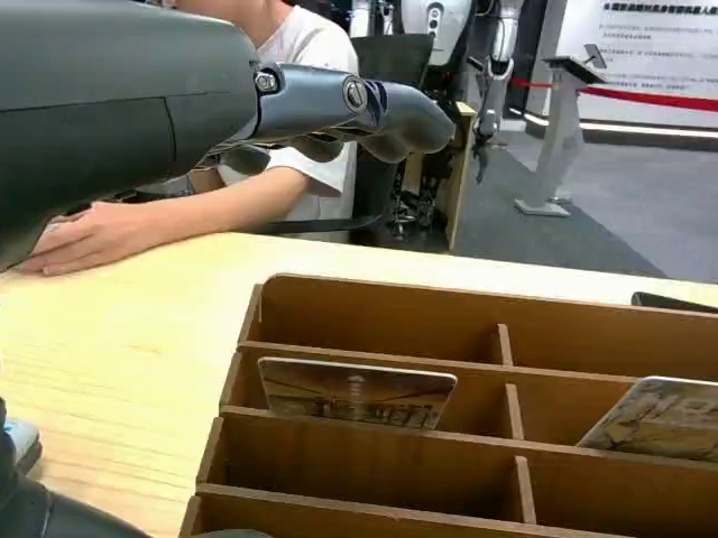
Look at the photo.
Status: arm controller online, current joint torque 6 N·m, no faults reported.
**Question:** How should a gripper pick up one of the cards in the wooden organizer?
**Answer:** Pinch its raised top edge gently

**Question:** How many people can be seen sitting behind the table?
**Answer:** One person

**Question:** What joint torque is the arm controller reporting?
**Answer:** 6 N·m

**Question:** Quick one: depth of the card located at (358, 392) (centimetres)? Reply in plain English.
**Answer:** The estimated depth of the card located at (358, 392) from the camera is 13.1 centimeters.

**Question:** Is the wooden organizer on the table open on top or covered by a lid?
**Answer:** It is open on top, with no lid over its compartments.

